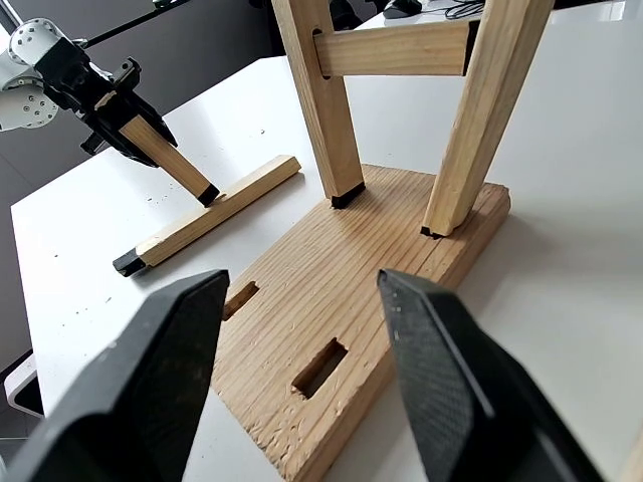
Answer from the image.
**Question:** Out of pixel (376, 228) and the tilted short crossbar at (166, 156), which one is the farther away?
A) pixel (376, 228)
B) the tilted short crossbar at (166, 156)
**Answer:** B)

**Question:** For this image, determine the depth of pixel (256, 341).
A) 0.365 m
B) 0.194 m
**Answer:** B)

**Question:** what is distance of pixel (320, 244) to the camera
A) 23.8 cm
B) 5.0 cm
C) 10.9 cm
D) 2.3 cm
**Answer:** A)

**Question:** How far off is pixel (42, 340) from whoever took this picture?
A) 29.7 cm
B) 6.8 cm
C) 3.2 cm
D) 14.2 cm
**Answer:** A)

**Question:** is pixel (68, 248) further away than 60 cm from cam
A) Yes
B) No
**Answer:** B)

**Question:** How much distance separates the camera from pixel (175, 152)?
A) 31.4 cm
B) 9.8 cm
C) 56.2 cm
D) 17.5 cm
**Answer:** A)

